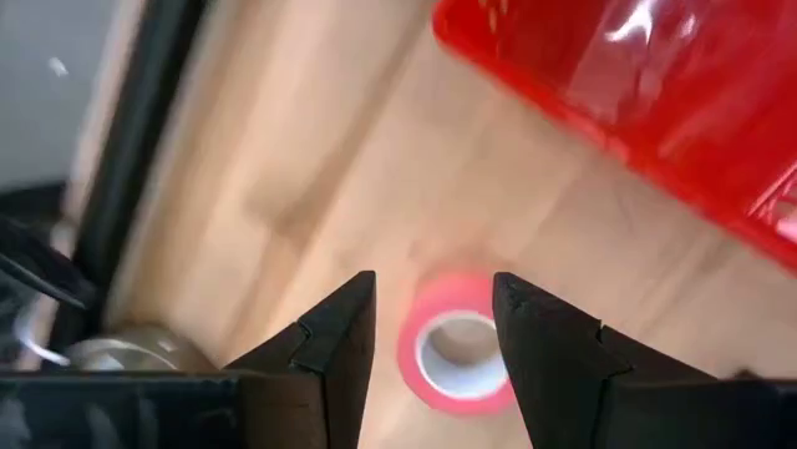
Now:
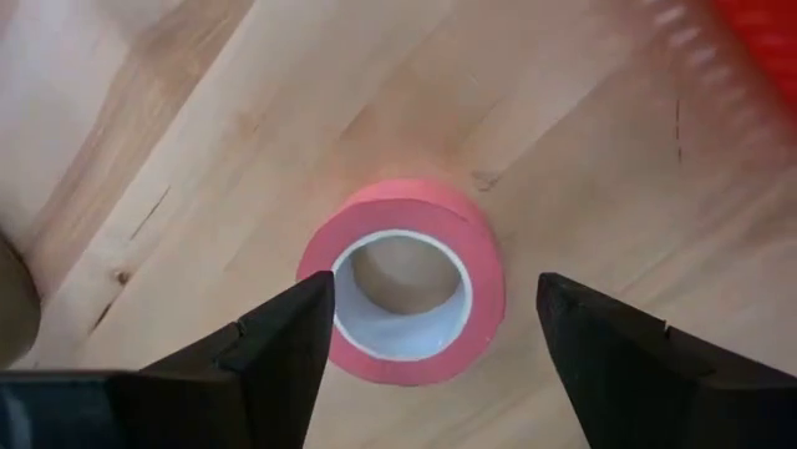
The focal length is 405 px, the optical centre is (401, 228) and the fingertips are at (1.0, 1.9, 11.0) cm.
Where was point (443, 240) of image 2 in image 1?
[484, 312]
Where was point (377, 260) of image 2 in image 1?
[448, 333]
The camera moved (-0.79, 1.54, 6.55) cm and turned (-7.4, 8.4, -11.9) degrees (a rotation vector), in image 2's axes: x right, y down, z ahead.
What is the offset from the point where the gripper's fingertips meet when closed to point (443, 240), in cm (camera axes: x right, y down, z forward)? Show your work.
Same point in image 1: (484, 312)
Lens distortion: small
Without the rotation = (484, 312) rotated by (7.4, -8.4, 11.9) degrees = (410, 267)
Disparity in x = 410 - 443 = -33 px
Pixels from centre = 410 - 401 = 9 px
Depth = (focal length · move right - pixels from centre · move ahead) / disparity = (405 · (-0.79) - 9 · 6.55) / (-33) = (-319.95 - 58.95) / (-33) = -378.9 / (-33) = 11.5 cm
Right of the camera = (x - centre x) · depth / focal length = (443 - 401) · 11.5 / 405 = 1.2 cm
Down from the camera = (y - centre y) · depth / focal length = (240 - 228) · 11.5 / 405 = 0.3 cm
From the fingertips = (right, down, depth) - fingertips = (1.2, 0.3, 11.5) - (1.0, 1.9, 11.0) = (0.2, -1.6, 0.5) cm
Is that point where the fingertips would close? maybe
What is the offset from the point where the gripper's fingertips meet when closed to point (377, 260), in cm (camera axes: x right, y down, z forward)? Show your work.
Same point in image 1: (448, 333)
Lens distortion: small
Without the rotation = (448, 333) rotated by (7.4, -8.4, 11.9) degrees = (372, 280)
Disparity in y = 280 - 260 = 20 px
Pixels from centre = 280 - 228 = 52 px
Depth = (focal length · move down - pixels from centre · move ahead) / disparity = (405 · 1.54 - 52 · 6.55) / 20 = (623.7 - 340.6) / 20 = 283.1 / 20 = 14.2 cm
Right of the camera = (x - centre x) · depth / focal length = (377 - 401) · 14.2 / 405 = -0.8 cm
Down from the camera = (y - centre y) · depth / focal length = (260 - 228) · 14.2 / 405 = 1.1 cm
From the fingertips = (right, down, depth) - fingertips = (-0.8, 1.1, 14.2) - (1.0, 1.9, 11.0) = (-1.8, -0.8, 3.2) cm
Is that point where the fingertips would close? no
